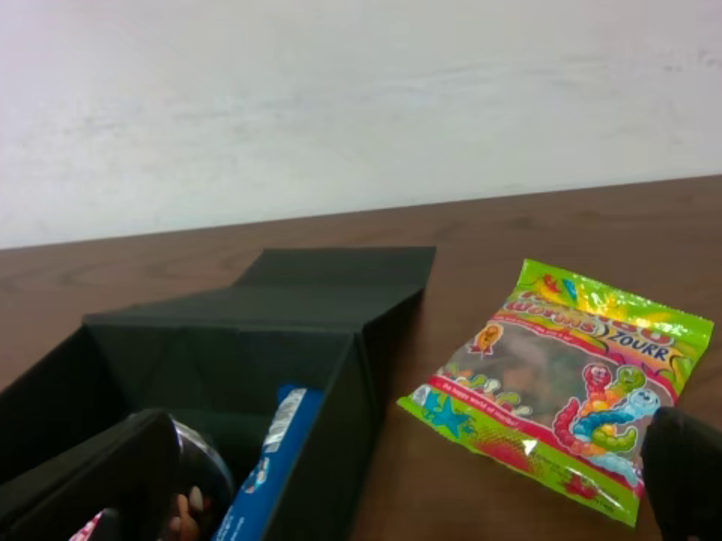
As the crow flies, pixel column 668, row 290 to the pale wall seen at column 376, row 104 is 36.1 centimeters.
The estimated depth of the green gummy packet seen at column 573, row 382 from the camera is 28.2 centimeters.
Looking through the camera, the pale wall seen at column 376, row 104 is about 56.0 centimeters away.
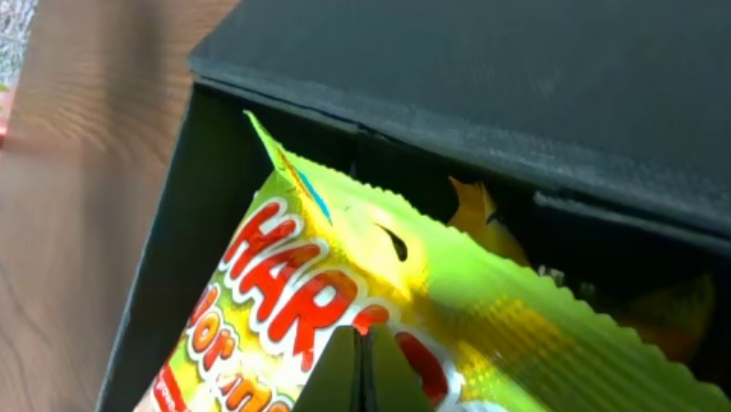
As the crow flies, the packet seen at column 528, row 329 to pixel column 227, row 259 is 8.4 centimeters.
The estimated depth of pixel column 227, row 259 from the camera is 14.0 centimeters.
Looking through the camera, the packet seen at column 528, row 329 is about 9.4 centimeters away.
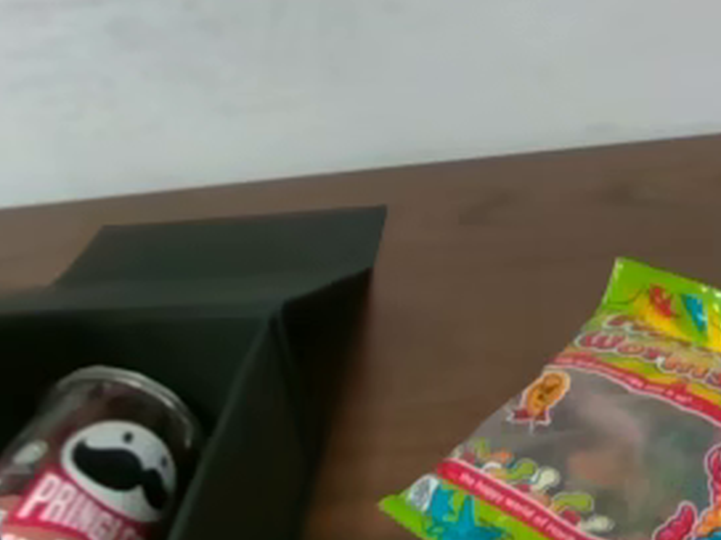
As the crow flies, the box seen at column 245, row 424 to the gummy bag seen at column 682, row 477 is 14.9 centimeters.
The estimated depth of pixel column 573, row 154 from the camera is 58.8 centimeters.
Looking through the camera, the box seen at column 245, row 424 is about 28.5 centimeters away.
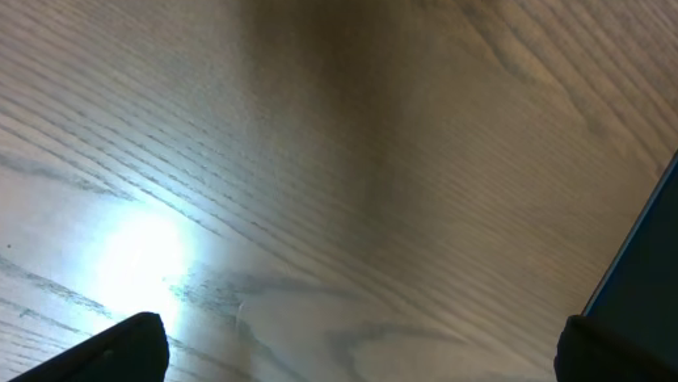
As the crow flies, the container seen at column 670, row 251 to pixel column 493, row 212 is 13.6 centimeters.
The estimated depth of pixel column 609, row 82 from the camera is 29.4 centimeters.
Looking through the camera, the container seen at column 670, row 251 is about 29.8 centimeters away.
